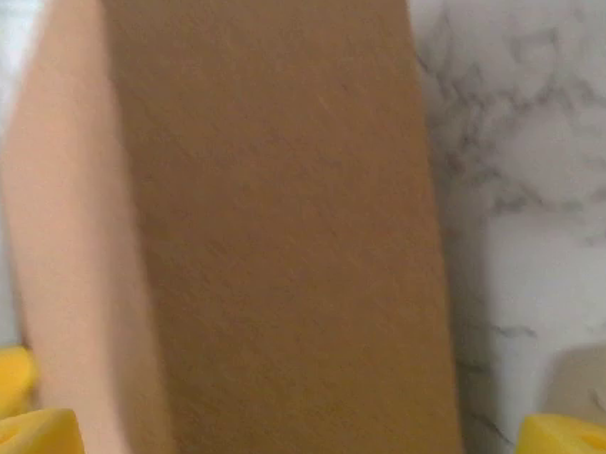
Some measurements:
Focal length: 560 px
Which is more close to camera, the upright cardboard wall at (267, 160) or the surface at (502, 179)?
Answer: the upright cardboard wall at (267, 160)
Range to the surface at (302, 120)?
Answer: 77 millimetres
Estimate how far from the lens the surface at (253, 176) is.
Answer: 74 millimetres
how far is it the surface at (199, 170) to the upright cardboard wall at (267, 160)
Answer: 9 millimetres
how far is the surface at (253, 176) from the surface at (393, 127) in real life
Answer: 23 millimetres
Tell me the distance between the surface at (302, 120) and the surface at (502, 179).
Answer: 42 millimetres
i need the depth for the surface at (393, 127)
Answer: 83 millimetres
